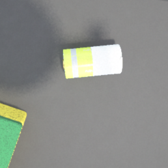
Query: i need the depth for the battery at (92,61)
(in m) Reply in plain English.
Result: I'd estimate 0.204 metres.
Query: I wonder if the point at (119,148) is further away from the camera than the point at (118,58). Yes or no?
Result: yes
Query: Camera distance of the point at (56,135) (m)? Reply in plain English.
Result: The camera is 0.251 metres from the point at (56,135).
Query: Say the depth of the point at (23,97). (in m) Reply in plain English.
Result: Roughly 0.236 metres.
